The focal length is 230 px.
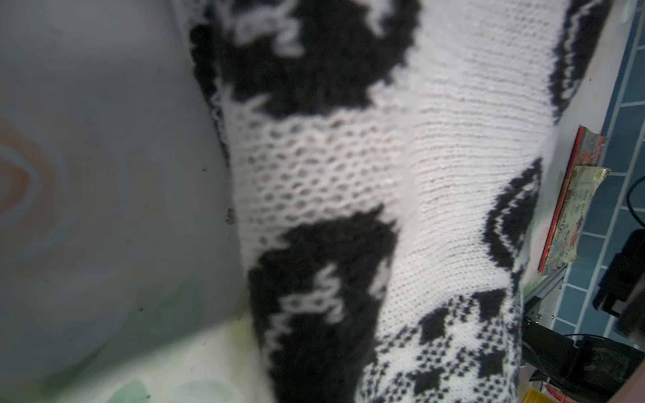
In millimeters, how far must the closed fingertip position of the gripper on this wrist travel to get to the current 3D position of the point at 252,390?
66

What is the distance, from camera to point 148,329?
9.2 centimetres

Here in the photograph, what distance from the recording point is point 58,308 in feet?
0.251

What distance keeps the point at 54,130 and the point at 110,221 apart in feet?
0.095

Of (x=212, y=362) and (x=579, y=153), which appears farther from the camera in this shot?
(x=579, y=153)

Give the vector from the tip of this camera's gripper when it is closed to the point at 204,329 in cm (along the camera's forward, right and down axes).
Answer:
(0.9, -5.3, 0.2)

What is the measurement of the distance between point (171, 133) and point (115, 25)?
0.101 feet

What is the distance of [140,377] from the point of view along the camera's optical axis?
0.310 feet

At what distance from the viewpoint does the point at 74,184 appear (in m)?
0.072

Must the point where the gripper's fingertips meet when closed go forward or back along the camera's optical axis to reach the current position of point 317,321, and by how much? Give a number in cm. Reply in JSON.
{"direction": "back", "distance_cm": 3.0}

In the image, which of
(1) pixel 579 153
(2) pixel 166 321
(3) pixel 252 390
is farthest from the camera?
(1) pixel 579 153

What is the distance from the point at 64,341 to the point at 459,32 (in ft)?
0.548

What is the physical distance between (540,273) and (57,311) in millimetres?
603

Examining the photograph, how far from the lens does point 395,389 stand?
0.417 feet

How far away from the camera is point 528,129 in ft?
0.365

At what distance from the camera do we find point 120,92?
0.072 m

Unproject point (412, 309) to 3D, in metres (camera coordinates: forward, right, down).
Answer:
(0.117, 0.049, 0.049)

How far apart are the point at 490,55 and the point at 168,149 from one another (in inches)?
4.92

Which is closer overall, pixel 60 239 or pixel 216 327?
pixel 60 239

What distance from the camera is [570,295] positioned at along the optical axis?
1.807 ft

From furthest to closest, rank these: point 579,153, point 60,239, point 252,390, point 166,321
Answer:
point 579,153
point 252,390
point 166,321
point 60,239

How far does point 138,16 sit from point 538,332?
22.15 inches

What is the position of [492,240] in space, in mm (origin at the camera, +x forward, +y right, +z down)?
(127, 99, 17)

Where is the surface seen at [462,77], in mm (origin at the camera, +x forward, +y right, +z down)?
(82, 53, -45)

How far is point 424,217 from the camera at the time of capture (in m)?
0.102

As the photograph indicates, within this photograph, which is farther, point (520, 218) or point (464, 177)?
point (520, 218)

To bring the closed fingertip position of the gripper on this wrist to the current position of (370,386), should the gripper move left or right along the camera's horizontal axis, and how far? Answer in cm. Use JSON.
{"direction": "right", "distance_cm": 2.8}
